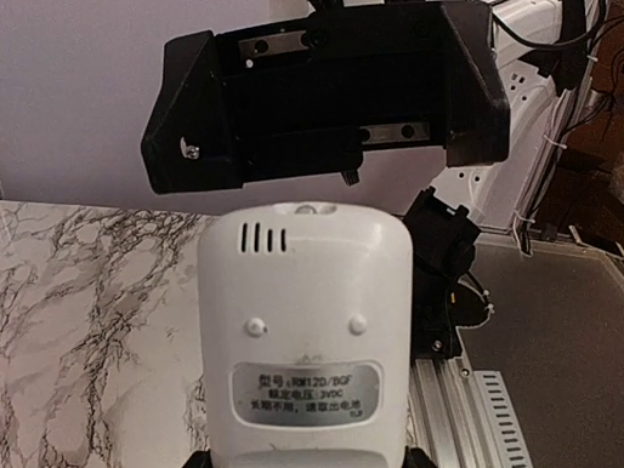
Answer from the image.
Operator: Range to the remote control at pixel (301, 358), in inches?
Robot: 2.8 in.
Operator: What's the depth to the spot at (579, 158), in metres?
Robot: 1.773 m.
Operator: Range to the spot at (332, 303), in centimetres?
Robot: It's 7.3 cm away.
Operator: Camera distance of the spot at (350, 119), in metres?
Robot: It's 0.164 m away.
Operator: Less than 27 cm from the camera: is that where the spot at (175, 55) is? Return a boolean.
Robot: True
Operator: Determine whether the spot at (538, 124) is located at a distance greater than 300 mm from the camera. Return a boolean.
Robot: True
